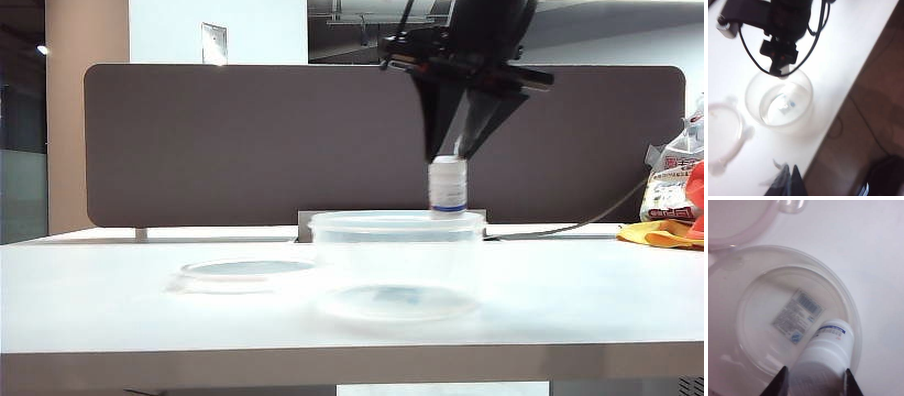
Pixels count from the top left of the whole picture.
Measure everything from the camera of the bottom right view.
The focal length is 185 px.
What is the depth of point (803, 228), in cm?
22.7
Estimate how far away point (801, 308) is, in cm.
23.1
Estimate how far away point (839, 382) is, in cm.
10.0
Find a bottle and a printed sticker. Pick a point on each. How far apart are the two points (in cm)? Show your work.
Bottle: at (827, 353), depth ≈ 10.8 cm
Printed sticker: at (798, 315), depth ≈ 23.1 cm
Gap in the image plane ≈ 4.1 cm
Depth gap = 23.1 - 10.8 = 12.3 cm
Distance = √(gap in the image plane² + depth gap²) = √(4.1² + 12.3²) = 13.0 cm
